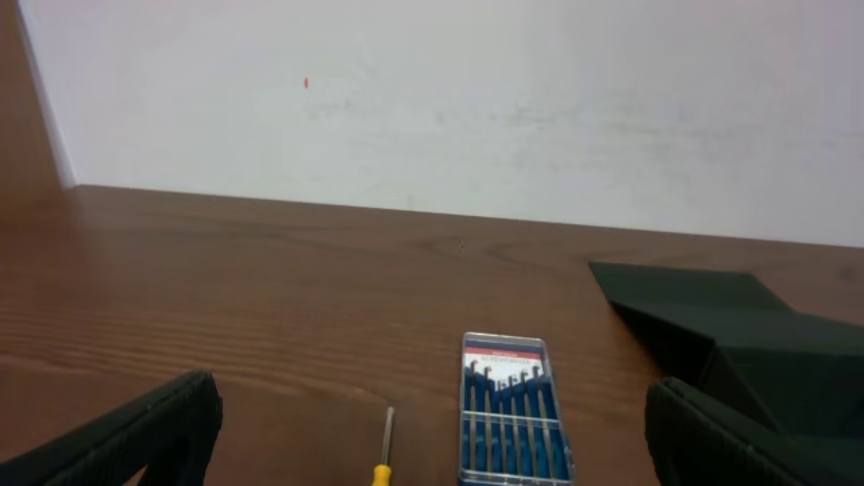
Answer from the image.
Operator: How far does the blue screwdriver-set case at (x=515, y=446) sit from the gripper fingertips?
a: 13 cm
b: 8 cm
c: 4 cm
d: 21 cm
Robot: d
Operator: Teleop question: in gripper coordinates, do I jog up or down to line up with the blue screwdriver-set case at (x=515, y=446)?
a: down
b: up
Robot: a
